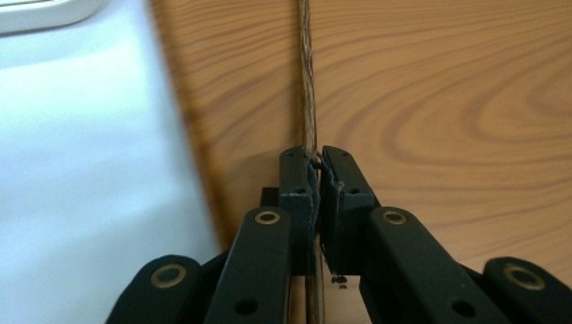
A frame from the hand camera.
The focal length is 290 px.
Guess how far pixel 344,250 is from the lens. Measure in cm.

8.1 centimetres

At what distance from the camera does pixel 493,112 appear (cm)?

14.9 centimetres

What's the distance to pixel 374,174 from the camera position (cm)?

12.7 centimetres

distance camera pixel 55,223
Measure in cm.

10.2 centimetres

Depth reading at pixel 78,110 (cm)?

11.5 centimetres

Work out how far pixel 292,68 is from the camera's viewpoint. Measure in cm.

13.4 centimetres

